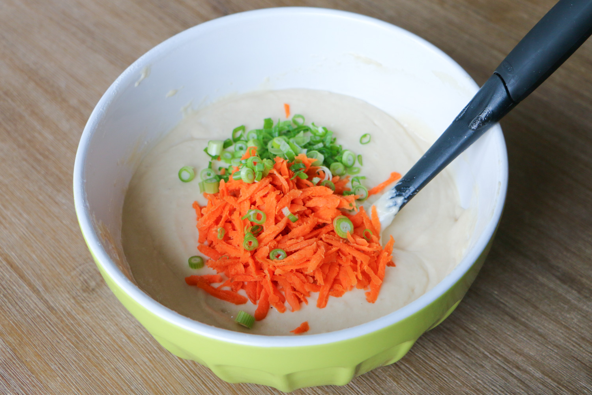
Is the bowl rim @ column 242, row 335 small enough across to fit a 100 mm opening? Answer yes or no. No.
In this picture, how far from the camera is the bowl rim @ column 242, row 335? The bowl rim @ column 242, row 335 sits about 16.0 in away.
